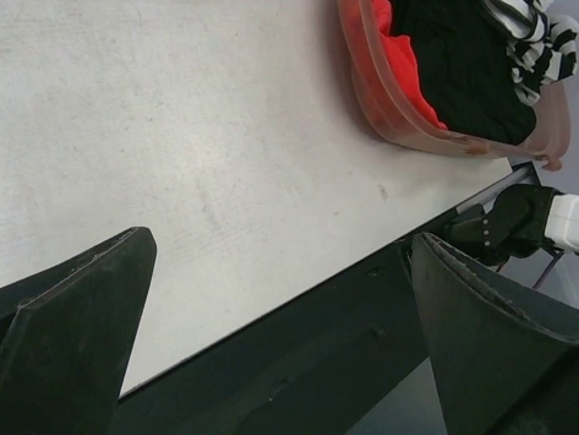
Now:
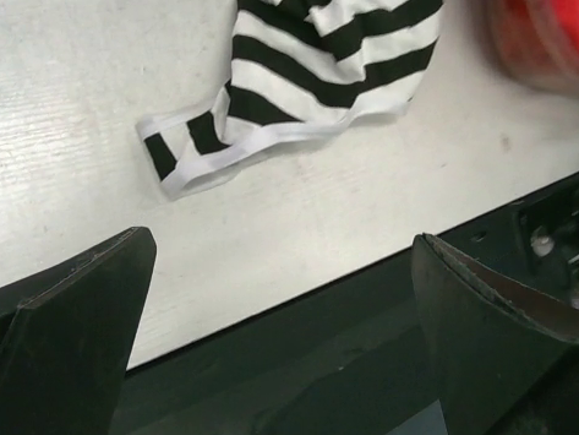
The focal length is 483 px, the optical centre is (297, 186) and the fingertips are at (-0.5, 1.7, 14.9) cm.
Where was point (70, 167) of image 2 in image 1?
[10, 236]
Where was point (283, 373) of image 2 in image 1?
[220, 409]
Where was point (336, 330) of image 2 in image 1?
[263, 364]
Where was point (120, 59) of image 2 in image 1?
[53, 140]
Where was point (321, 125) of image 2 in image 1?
[230, 187]
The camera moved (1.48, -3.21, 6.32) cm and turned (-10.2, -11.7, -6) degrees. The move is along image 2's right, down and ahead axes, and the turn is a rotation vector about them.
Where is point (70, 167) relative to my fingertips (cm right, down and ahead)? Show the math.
Match in image 1: (10, 236)
Lens distortion: small
Without the rotation = (10, 236) rotated by (10.2, 11.7, 6) degrees = (131, 126)
Shift in x = 131 - 70 = 61 px
Pixels from centre = 131 - 297 = -166 px
Depth = (focal length * move right - pixels from centre * move ahead) / shift = (483 * 1.48 - (-166) * 6.32) / 61 = (714.84 - (-1049.12)) / 61 = 1763.96 / 61 = 28.9 cm
Right of the camera = (x - centre x) * depth / focal length = (70 - 297) * 28.9 / 483 = -13.6 cm
Down from the camera = (y - centre y) * depth / focal length = (167 - 186) * 28.9 / 483 = -1.1 cm
Offset = (right, down, depth) - fingertips = (-13.6, -1.1, 28.9) - (-0.5, 1.7, 14.9) = (-13.1, -2.8, 14.0) cm
Between the fingers? no
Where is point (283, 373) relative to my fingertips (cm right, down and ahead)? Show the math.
Match in image 1: (220, 409)
Lens distortion: small
Without the rotation = (220, 409) rotated by (10.2, 11.7, 6) degrees = (304, 306)
Shift in y = 306 - 373 = -67 px
Pixels from centre = 306 - 186 = 120 px
Depth = (focal length * move down - pixels from centre * move ahead) / shift = (483 * (-3.21) - 120 * 6.32) / (-67) = (-1550.43 - 758.4) / (-67) = -2308.83 / (-67) = 34.5 cm
Right of the camera = (x - centre x) * depth / focal length = (283 - 297) * 34.5 / 483 = -1.0 cm
Down from the camera = (y - centre y) * depth / focal length = (373 - 186) * 34.5 / 483 = 13.4 cm
Offset = (right, down, depth) - fingertips = (-1.0, 13.4, 34.5) - (-0.5, 1.7, 14.9) = (-0.5, 11.7, 19.6) cm
Between the fingers? no
